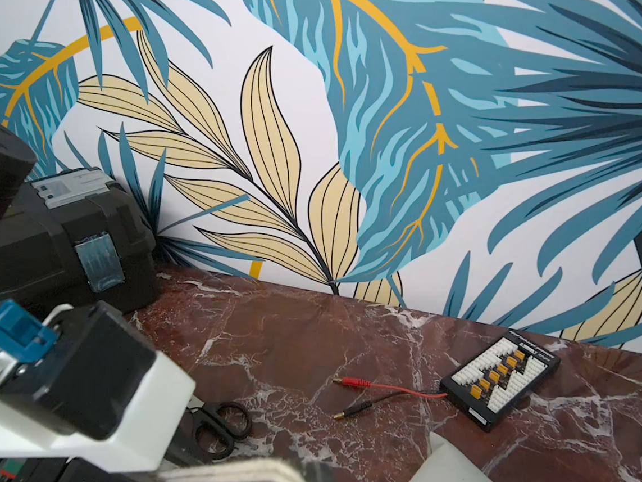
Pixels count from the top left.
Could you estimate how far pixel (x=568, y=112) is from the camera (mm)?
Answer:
446
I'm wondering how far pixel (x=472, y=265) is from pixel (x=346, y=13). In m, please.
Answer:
0.350
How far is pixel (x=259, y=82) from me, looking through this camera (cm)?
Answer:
52.9
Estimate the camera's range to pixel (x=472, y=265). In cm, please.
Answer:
55.2
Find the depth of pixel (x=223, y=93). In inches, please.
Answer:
21.6
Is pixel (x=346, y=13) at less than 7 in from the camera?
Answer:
nope
